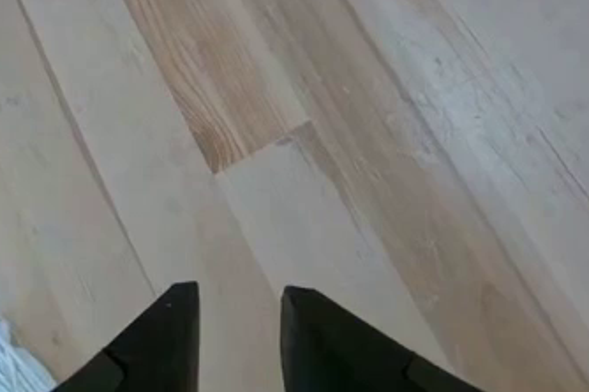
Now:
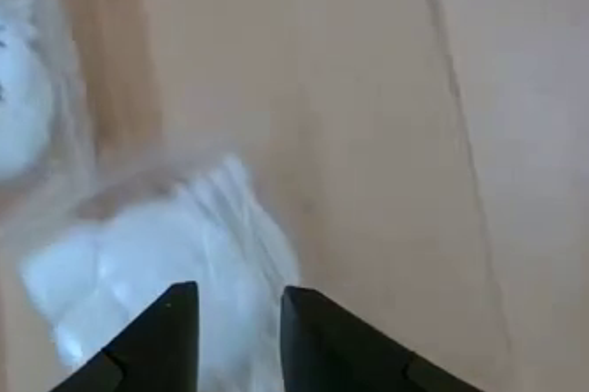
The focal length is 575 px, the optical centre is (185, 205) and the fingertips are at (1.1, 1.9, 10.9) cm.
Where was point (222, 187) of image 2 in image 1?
out of view
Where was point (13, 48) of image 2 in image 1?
out of view
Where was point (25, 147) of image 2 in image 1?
out of view
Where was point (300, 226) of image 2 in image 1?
[53, 355]
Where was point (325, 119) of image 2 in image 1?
[51, 270]
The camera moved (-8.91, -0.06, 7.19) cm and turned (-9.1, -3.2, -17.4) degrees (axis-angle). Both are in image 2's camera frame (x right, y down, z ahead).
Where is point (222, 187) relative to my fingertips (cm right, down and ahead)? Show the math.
In image 1: out of view, so can't triangulate
Depth by eye ≈ 18.3 cm
Right of the camera = (x - centre x) × depth / focal length = (222 - 185) × 18.3 / 575 = 1.2 cm
Down from the camera = (y - centre y) × depth / focal length = (187 - 205) × 18.3 / 575 = -0.6 cm
From the fingertips = (right, down, depth) - fingertips = (1.2, -0.6, 18.3) - (1.1, 1.9, 10.9) = (0.1, -2.5, 7.4) cm
If I closed now, would that point be between the fingertips? no
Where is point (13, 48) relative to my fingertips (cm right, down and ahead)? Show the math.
In image 1: out of view, so can't triangulate
Depth by eye ≈ 19.7 cm
Right of the camera = (x - centre x) × depth / focal length = (13 - 185) × 19.7 / 575 = -5.9 cm
Down from the camera = (y - centre y) × depth / focal length = (48 - 205) × 19.7 / 575 = -5.4 cm
From the fingertips = (right, down, depth) - fingertips = (-5.9, -5.4, 19.7) - (1.1, 1.9, 10.9) = (-7.0, -7.3, 8.8) cm
If I closed now, would that point be between the fingertips? no
